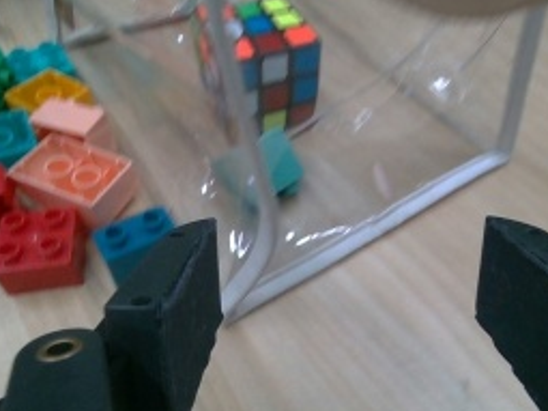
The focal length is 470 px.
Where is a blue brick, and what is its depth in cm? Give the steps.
Pixel: (125, 239)
Endpoints: (104, 259), (173, 225)
Size in pixels = √((173 - 104)² + (259 - 225)²) = 77 px
Real size ≈ 3.1 cm
Depth = focal length · real size / size in pixels = 470 · 3.1 / 77 = 18.9 cm
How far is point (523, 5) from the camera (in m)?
0.126
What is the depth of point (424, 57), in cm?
35.9
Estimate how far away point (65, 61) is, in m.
0.280
